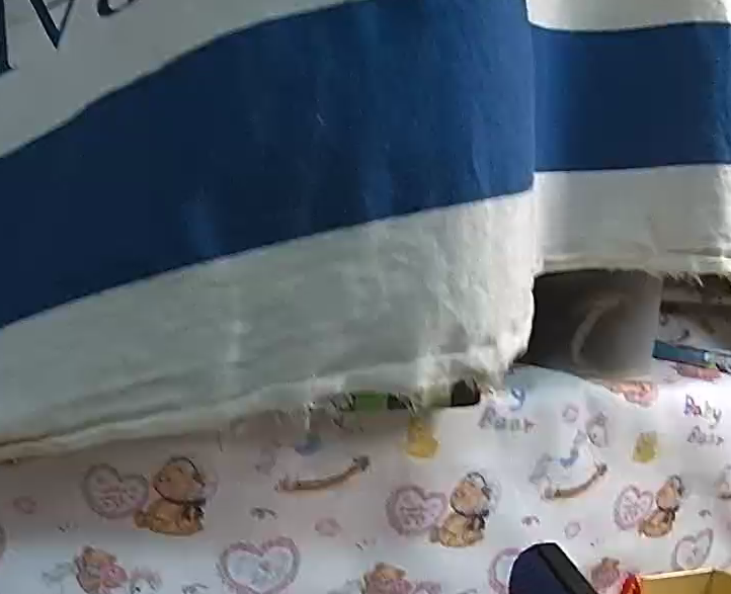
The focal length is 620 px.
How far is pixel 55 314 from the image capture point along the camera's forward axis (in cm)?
16.7

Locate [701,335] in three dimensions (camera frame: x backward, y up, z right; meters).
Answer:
(-0.429, -0.022, 0.260)

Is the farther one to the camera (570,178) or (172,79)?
(570,178)

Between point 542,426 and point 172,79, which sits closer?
point 172,79

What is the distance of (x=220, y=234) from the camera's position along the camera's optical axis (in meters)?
0.163

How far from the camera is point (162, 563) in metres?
0.240

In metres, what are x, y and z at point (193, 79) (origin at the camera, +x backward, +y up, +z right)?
(-0.166, 0.063, -0.047)

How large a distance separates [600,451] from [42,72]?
297 mm

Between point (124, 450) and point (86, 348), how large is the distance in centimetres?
8.2

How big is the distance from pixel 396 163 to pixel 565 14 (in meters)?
0.157

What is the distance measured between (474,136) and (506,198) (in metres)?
0.021

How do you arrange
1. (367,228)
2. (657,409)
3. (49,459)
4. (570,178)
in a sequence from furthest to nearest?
(657,409) → (570,178) → (49,459) → (367,228)

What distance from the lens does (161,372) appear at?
0.167 meters

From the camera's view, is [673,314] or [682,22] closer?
[682,22]

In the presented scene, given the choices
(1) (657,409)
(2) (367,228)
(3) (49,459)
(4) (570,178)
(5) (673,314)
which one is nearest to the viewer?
(2) (367,228)

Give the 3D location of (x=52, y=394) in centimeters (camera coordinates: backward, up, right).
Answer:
(-16.7, -2.8, -9.3)

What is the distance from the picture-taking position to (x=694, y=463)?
30.7cm

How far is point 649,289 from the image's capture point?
1.025 ft

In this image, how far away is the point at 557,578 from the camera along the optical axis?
0.093 m

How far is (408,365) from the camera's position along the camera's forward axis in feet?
0.563

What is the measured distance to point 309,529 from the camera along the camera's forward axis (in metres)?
0.257

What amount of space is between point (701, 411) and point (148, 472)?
0.922 ft

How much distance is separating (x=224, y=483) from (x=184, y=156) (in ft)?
0.465
